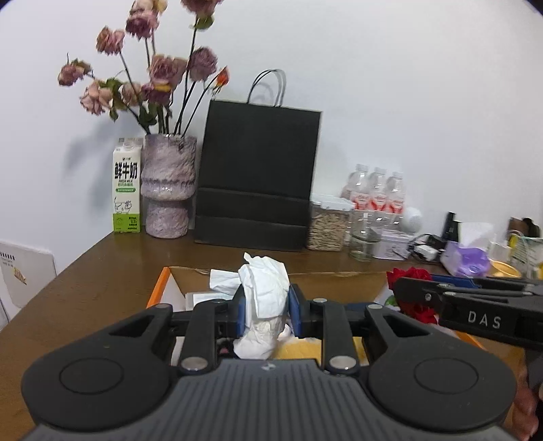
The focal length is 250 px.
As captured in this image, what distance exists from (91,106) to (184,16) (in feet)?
1.316

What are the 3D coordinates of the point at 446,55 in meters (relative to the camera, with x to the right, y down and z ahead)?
(0.629, -0.611, 0.575)

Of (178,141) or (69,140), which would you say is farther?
(69,140)

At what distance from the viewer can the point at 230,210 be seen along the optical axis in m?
0.564

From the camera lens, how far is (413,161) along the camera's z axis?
26.84 inches

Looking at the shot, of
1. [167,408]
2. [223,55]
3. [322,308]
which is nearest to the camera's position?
[167,408]

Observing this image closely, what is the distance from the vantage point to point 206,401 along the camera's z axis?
0.045 m

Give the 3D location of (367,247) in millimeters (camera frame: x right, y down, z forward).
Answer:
(243, 49, 601)

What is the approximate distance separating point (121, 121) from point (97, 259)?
402 millimetres

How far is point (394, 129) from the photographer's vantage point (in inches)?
25.53

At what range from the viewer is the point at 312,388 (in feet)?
0.164

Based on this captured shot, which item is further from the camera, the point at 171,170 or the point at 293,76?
the point at 293,76

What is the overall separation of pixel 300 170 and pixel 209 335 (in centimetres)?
51.1

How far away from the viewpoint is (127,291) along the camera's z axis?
344mm

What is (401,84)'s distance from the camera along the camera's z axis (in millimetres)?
607

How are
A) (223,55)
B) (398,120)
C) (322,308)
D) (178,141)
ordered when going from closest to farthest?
(322,308) < (178,141) < (223,55) < (398,120)

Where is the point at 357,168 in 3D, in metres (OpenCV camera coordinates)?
(0.238, -0.160, 0.646)

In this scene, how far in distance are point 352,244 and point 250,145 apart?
13.39 inches

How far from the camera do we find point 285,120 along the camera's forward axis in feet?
1.713

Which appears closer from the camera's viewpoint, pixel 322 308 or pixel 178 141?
pixel 322 308

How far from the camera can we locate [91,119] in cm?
56.1

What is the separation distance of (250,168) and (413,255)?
51.9 centimetres

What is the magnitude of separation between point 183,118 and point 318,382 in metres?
0.643
